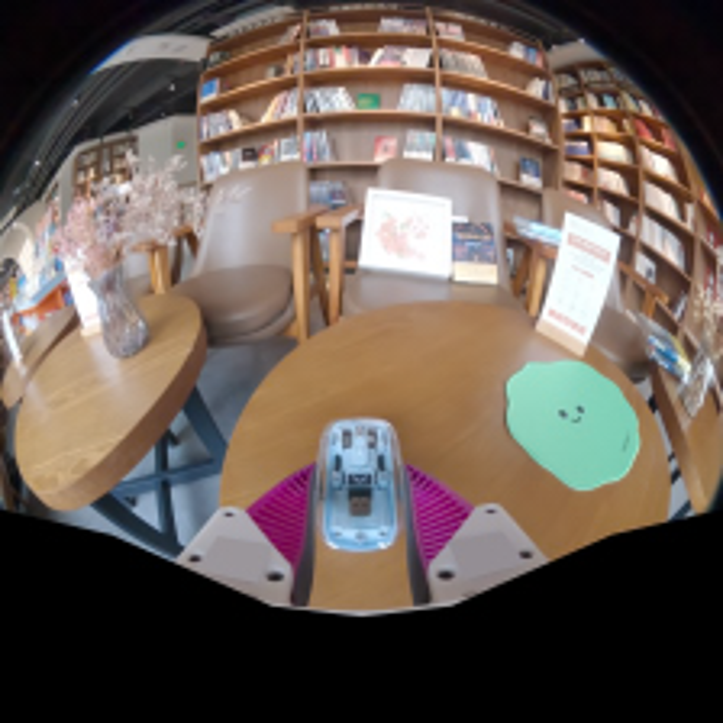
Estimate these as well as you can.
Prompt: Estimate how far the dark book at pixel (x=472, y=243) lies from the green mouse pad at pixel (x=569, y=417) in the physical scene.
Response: The distance of the green mouse pad at pixel (x=569, y=417) from the dark book at pixel (x=472, y=243) is about 729 millimeters.

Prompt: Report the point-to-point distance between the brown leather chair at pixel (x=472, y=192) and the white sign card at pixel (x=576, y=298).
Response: Straight-line distance, the brown leather chair at pixel (x=472, y=192) to the white sign card at pixel (x=576, y=298): 689 millimeters.

